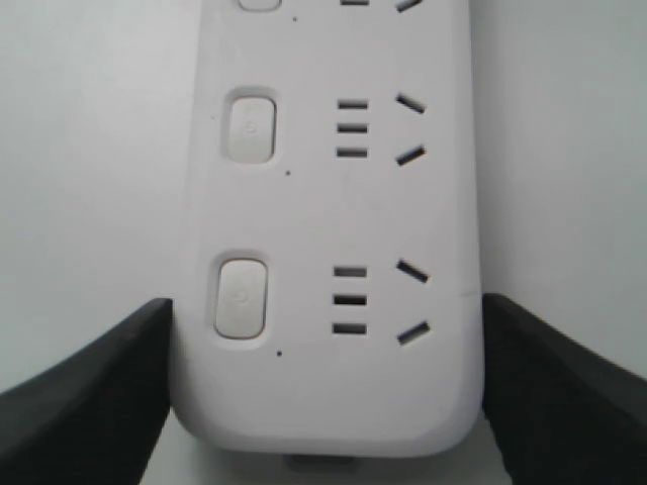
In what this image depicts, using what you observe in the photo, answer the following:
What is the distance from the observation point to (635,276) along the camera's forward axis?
13.9cm

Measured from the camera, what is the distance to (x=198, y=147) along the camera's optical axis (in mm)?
112

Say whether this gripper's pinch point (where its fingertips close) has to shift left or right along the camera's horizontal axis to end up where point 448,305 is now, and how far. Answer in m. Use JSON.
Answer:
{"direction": "right", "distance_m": 0.024}

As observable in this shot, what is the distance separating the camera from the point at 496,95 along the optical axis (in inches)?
6.04

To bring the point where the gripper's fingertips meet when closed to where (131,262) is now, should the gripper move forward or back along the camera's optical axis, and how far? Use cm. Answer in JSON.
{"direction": "forward", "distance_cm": 2.4}

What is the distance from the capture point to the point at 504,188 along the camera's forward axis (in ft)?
0.480

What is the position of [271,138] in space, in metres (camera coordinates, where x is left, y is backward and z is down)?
(0.011, -0.112, -0.018)

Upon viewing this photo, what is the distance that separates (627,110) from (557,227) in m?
0.044

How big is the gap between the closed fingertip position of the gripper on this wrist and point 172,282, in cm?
5.1

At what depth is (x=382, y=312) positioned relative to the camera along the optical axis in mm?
102

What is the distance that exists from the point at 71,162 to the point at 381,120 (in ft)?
0.319

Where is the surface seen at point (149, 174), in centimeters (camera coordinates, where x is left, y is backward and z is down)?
(5.2, -15.0, -1.4)

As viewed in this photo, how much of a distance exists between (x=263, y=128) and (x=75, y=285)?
0.075 metres

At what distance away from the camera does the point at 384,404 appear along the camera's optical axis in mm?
71

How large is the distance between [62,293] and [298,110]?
0.087 metres

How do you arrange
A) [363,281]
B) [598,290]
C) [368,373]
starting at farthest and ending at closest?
1. [598,290]
2. [363,281]
3. [368,373]

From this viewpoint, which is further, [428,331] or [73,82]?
[73,82]

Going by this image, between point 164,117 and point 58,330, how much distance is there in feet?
0.225

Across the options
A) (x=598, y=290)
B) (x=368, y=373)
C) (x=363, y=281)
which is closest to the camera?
(x=368, y=373)

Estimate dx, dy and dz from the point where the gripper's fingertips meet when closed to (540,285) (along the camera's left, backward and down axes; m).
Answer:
(-0.059, -0.020, -0.014)

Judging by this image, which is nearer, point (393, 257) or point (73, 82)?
point (393, 257)

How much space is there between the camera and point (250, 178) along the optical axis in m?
0.109

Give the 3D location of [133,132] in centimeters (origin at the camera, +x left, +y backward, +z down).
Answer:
(5.7, -15.3, -2.7)

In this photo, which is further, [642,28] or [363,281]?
[642,28]

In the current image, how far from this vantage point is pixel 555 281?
0.139 m

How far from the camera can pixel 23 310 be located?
5.56 inches

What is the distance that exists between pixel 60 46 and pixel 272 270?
11.2 centimetres
